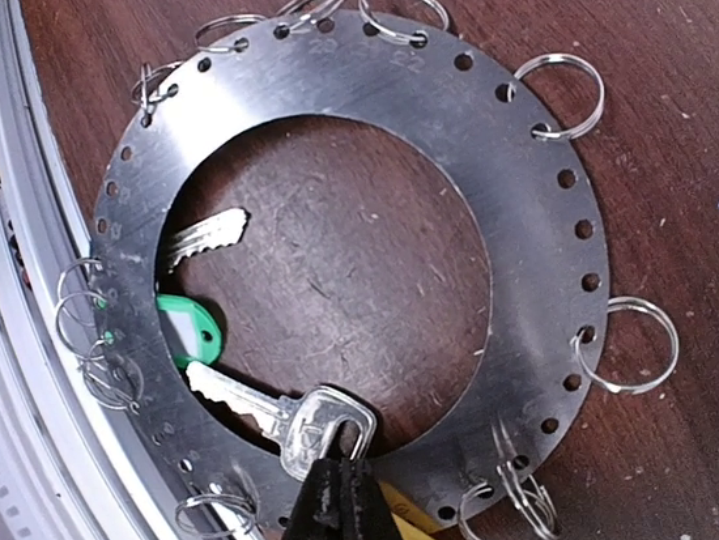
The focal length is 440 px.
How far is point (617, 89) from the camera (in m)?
0.09
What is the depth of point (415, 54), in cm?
9.8
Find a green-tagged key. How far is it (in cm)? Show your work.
Location: (187, 328)
Edges: (183, 297), (201, 361)
Apparent size = √((201 − 183)² + (361 − 297)²) = 66 px
True size ≈ 1.8 cm
Distance = focal length × true size ÷ apparent size = 440 × 1.8 ÷ 66 = 12.0 cm
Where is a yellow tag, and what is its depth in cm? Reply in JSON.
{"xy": [413, 515], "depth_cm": 9.5}
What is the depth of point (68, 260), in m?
0.14
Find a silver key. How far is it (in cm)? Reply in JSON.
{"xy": [302, 424], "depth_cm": 10.5}
